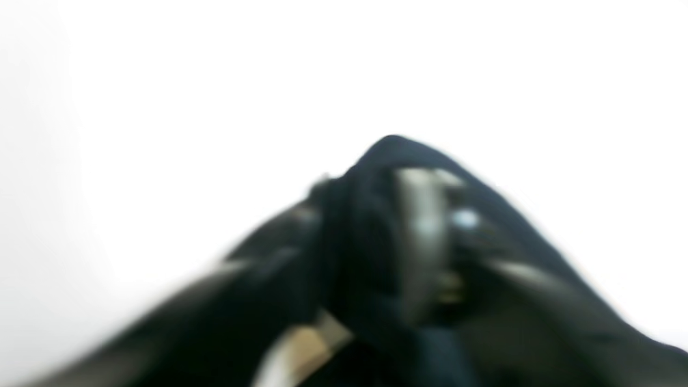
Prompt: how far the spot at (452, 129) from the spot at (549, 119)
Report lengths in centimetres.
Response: 7.7

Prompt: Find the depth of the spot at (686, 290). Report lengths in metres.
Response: 0.244

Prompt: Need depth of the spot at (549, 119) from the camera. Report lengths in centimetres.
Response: 25.7

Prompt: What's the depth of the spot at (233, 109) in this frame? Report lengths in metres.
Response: 0.223

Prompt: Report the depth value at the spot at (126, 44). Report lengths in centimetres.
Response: 22.3

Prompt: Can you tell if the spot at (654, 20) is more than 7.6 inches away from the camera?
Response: Yes

